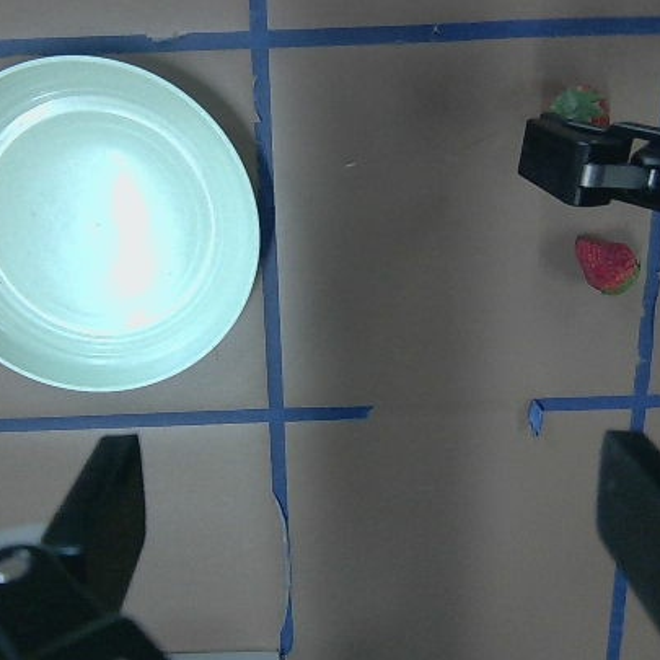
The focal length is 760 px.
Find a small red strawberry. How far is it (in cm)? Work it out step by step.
Pixel: (611, 266)
Edges: (578, 260), (637, 273)
Size in the image = √((637 - 578)² + (273 - 260)²) = 60 px
Actual size ≈ 3.4 cm
Distance from the camera = focal length × actual size / size in the image = 760 × 3.4 / 60 = 43.1 cm
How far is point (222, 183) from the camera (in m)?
0.444
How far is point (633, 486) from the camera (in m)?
0.130
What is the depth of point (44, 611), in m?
0.090
